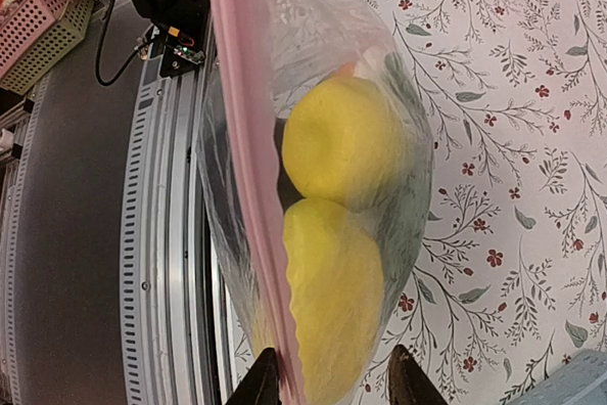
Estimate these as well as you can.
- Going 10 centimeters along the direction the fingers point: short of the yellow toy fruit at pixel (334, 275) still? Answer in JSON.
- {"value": false}
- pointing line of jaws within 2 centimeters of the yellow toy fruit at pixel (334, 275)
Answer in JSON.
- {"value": true}
